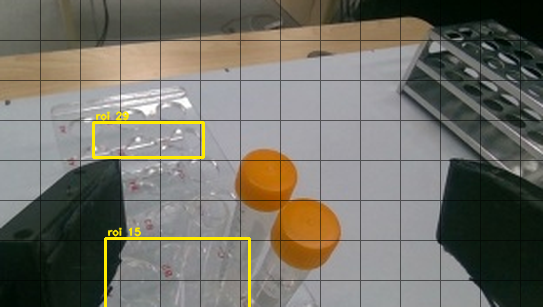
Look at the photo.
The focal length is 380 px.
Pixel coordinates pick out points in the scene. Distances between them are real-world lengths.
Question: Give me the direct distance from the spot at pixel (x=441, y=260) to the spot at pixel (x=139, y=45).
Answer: 14.6 in.

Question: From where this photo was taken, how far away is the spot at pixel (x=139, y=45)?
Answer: 16.9 in.

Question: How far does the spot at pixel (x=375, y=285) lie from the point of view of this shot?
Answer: 9.8 in.

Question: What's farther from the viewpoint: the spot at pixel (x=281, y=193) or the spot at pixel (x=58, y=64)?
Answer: The spot at pixel (x=58, y=64).

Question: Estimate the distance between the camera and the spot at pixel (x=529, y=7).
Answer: 40.4 in.

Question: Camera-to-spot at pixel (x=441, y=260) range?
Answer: 10.9 in.

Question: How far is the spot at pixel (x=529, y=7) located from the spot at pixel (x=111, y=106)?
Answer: 45.2 in.

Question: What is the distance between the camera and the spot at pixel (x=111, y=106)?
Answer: 8.5 in.

